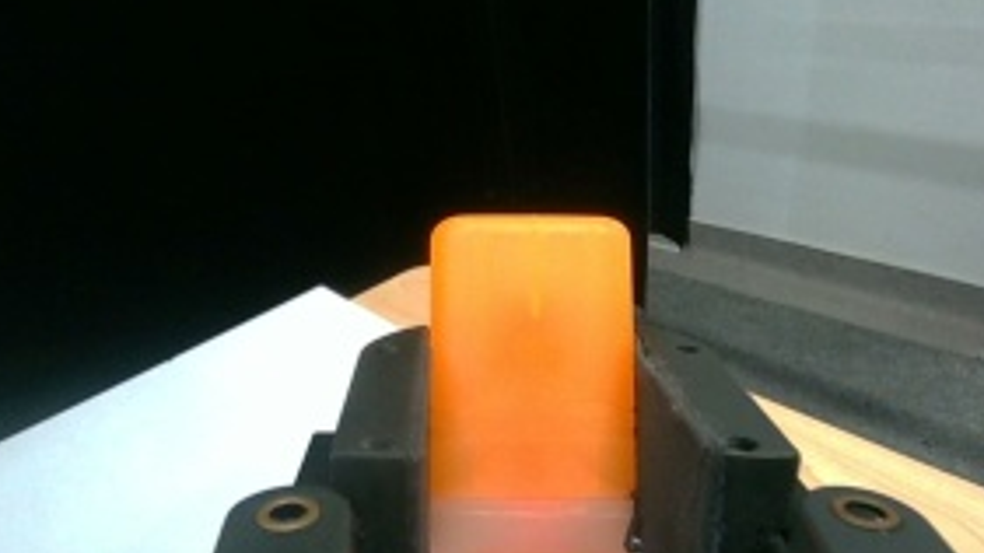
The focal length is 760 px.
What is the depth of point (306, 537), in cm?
6.6
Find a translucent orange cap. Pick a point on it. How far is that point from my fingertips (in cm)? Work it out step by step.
Where the fingertips would meet: at (521, 393), depth: about 11.2 cm
Translucent orange cap: at (530, 271), depth: about 9.4 cm
Ahead = object depth - fingertip depth = 9.4 - 11.2 = -1.8 cm
Right of the fingertips: about 0.0 cm
Down from the fingertips: about -1.6 cm
Straight-line distance = sqrt(ahead^2 + right^2 + down^2) = sqrt((-1.8)^2 + 0.0^2 + (-1.6)^2) = 2.4 cm
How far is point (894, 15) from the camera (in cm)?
133.5
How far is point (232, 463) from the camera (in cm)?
41.3
